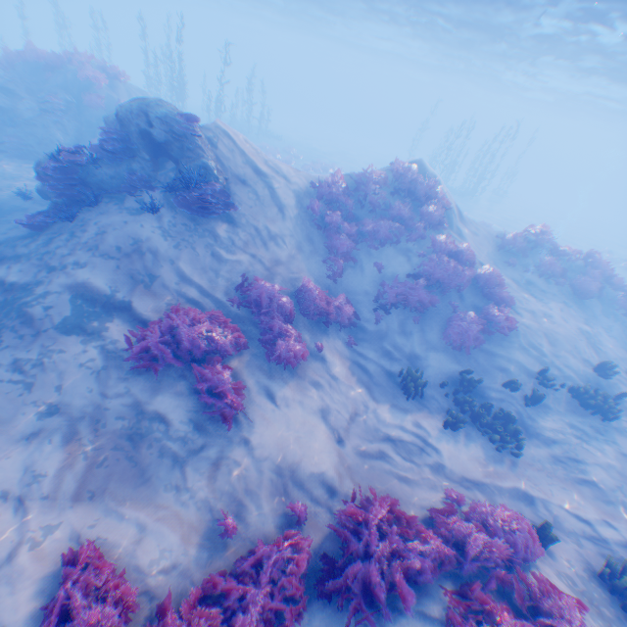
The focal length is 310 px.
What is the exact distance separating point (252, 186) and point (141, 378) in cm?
740

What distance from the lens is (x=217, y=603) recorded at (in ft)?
15.2

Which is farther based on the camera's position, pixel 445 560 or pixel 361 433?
pixel 361 433

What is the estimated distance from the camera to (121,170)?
31.7 feet

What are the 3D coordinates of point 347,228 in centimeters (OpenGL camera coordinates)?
(134, 335, -1241)

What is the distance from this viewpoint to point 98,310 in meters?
7.61

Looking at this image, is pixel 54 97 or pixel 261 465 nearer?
pixel 261 465

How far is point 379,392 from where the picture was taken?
10125mm

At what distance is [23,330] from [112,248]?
275cm

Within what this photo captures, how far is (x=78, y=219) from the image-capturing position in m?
8.88

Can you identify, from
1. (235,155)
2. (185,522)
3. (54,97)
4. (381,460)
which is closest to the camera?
(185,522)

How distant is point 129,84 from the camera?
21.4 meters

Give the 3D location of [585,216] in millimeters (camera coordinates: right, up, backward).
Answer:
(44904, 16101, -51781)

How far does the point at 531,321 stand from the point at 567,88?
38.3 m

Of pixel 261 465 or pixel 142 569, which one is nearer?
pixel 142 569

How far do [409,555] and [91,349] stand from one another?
24.8 ft

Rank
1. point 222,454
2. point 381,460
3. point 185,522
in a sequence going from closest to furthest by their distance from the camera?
point 185,522 → point 222,454 → point 381,460

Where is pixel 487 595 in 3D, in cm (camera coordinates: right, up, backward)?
(286, -463, -515)

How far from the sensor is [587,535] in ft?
23.9

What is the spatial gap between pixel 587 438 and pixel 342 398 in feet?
26.0

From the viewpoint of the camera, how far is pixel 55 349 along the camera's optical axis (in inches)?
270

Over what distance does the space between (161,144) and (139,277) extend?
182 inches

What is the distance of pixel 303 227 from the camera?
1176cm
